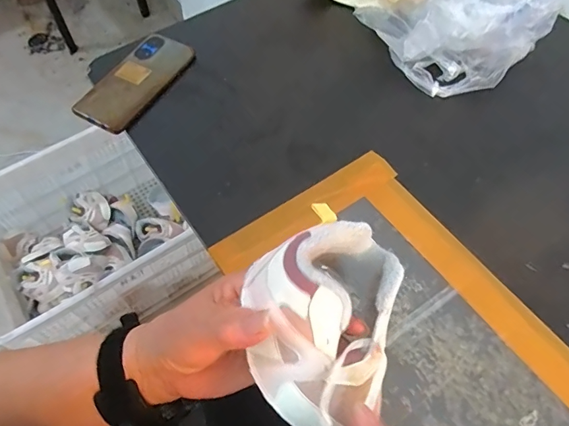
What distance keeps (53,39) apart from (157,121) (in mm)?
1510

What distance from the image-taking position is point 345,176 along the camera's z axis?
1.578 ft

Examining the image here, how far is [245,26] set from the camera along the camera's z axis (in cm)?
58.8

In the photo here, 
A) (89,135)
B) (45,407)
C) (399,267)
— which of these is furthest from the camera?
(89,135)

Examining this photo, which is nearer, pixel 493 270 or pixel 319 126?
pixel 493 270

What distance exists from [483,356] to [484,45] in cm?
37.3

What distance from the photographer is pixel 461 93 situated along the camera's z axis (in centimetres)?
54.0

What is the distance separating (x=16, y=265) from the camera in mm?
1065

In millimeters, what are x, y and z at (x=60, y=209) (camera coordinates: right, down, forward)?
(-642, -11, 1167)

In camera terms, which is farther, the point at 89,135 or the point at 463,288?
the point at 89,135

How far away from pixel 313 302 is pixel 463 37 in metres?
0.391

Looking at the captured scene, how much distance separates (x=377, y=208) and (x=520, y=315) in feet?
0.527

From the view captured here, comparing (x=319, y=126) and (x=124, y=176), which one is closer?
(x=319, y=126)

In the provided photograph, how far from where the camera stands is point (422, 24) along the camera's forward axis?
1.690 ft

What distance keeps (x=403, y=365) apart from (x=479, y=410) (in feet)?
0.214

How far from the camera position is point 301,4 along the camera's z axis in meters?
0.635

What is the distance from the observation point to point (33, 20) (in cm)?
171.3

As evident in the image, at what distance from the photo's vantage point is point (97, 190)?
1.214 meters

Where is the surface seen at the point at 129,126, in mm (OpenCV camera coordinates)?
(-192, -106, 514)

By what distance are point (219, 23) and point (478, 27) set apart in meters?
0.321

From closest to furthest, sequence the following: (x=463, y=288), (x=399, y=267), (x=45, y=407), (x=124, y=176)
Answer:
(x=399, y=267)
(x=45, y=407)
(x=463, y=288)
(x=124, y=176)

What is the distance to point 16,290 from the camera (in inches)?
39.90

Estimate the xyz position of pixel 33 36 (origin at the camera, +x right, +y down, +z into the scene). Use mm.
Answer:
(-1023, -718, 1666)
